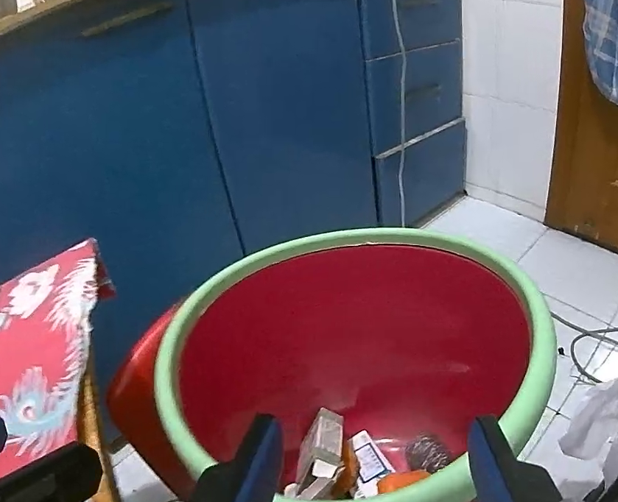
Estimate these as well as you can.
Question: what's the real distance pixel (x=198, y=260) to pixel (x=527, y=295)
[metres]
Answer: Approximately 0.673 m

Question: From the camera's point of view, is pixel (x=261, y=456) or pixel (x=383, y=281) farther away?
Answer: Pixel (x=383, y=281)

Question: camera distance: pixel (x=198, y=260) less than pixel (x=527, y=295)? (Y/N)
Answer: N

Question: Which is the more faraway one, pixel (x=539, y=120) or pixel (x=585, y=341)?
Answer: Pixel (x=539, y=120)

